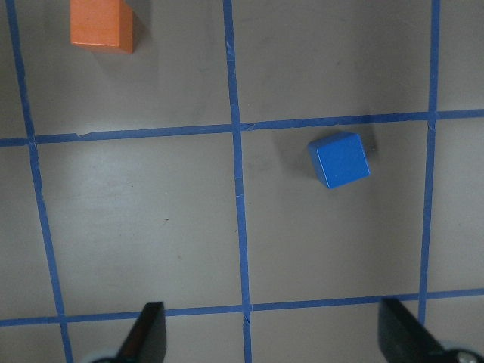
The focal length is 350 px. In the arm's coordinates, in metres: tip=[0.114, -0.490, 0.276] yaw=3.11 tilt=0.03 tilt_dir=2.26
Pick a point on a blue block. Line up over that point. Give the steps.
Blue block: at (338, 158)
Where the gripper would land: (249, 198)
Error right in the picture ≈ 0.095 m
Error up in the picture ≈ 0.051 m
Picture right, in the arm's axes = (cos(yaw), sin(yaw)) = (cos(3.11), sin(3.11)) = (-1.000, 0.032)
Picture up, in the arm's axes = (-sin(yaw), cos(yaw)) = (-0.032, -1.000)
Move = error right × picture right + error up × picture up = 0.095 × (-1.000, 0.032) + 0.051 × (-0.032, -1.000) = (-0.097, -0.048) m
New position = tip + move = (0.114, -0.490) + (-0.097, -0.048) = (0.017, -0.538) m
Length of the move = √((-0.097)² + (-0.048)²) = 0.108 m
Already lined up (within 0.02 m)? 0.108 ≥ 0.02, so no
